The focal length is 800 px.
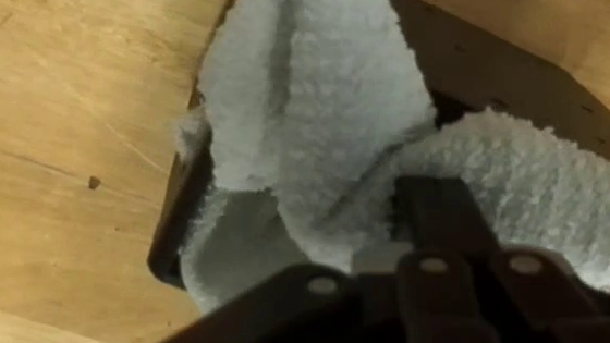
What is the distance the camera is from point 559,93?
0.280 meters

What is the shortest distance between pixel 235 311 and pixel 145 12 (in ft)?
0.746

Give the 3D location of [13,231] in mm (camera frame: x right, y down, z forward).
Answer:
(-129, 26, 353)

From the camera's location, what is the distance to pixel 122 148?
33.9 centimetres

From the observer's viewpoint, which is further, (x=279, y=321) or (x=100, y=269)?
(x=100, y=269)

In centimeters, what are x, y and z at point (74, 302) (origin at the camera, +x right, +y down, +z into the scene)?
(-10.6, 6.0, 37.1)

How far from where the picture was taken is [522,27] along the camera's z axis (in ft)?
1.062

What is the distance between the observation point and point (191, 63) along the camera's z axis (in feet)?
1.063

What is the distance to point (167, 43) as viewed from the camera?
32.0cm

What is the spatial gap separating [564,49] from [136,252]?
20.4 cm

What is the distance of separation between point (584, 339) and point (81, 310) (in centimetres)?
31.0

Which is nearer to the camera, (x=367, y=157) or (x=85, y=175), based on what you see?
(x=367, y=157)

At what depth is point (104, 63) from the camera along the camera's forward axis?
32.2 cm

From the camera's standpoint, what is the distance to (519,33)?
1.064 feet

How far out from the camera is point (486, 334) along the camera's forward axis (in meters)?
0.097

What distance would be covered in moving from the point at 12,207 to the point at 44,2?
0.094m

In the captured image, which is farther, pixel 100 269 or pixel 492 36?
pixel 100 269
